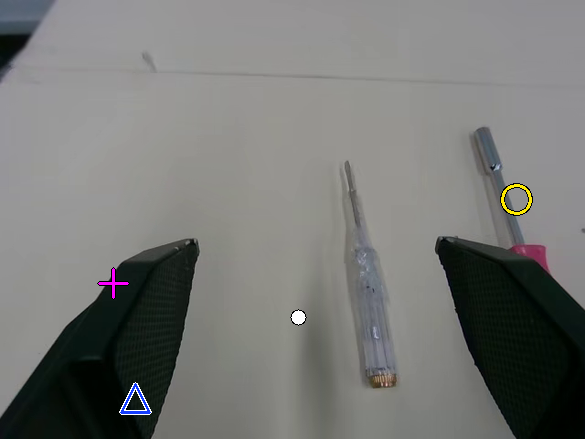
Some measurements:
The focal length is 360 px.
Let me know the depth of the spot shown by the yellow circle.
Looks like 21.5 cm.
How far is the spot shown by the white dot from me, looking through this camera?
Approximately 18.9 cm.
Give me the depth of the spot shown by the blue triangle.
Its depth is about 6.3 cm.
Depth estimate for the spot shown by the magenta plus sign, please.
It's roughly 6.8 cm from the lens.
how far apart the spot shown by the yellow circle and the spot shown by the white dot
That's roughly 14.9 cm.
